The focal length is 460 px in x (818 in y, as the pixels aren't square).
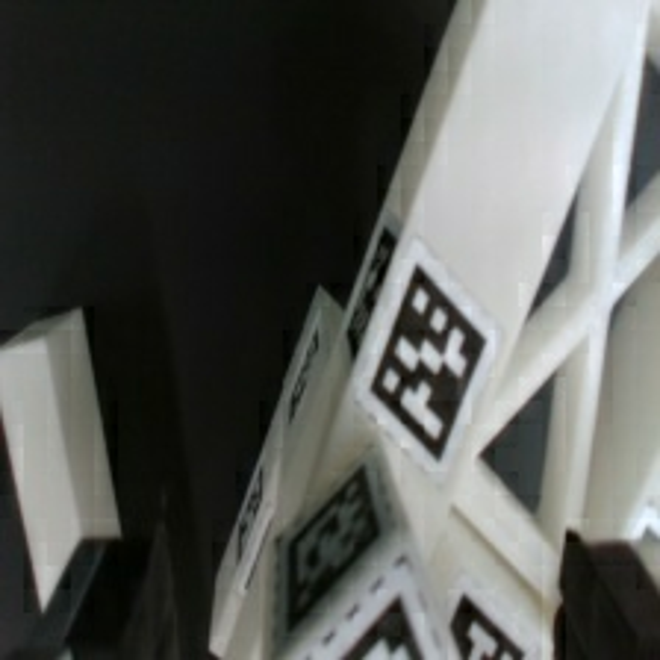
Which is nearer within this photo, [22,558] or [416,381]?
[416,381]

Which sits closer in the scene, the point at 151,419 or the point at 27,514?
the point at 27,514

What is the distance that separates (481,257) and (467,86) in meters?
0.021

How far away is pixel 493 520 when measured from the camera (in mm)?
123

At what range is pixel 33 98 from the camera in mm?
188

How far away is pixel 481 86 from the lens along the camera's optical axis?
0.100 meters

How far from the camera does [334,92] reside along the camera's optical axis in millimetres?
196

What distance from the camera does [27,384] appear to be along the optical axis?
0.565ft

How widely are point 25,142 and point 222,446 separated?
0.107m

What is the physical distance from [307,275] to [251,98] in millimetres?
48

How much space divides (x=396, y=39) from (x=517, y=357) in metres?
0.105

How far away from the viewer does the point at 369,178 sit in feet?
0.661

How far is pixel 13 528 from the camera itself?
209 mm

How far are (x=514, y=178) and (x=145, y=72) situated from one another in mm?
151

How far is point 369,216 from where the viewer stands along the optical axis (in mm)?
203

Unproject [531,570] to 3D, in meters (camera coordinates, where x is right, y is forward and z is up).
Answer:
(0.053, 0.125, -0.037)

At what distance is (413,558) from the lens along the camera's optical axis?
78 millimetres

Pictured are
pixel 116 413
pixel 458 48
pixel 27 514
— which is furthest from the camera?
pixel 116 413

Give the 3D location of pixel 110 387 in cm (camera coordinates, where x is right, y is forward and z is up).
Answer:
(-9.9, 20.6, -1.6)

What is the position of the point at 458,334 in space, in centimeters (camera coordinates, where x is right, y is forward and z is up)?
(2.8, 10.6, -0.1)

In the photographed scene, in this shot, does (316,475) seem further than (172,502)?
No

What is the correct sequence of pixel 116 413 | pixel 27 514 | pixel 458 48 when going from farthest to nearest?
pixel 116 413
pixel 27 514
pixel 458 48

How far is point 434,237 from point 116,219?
14.8 cm
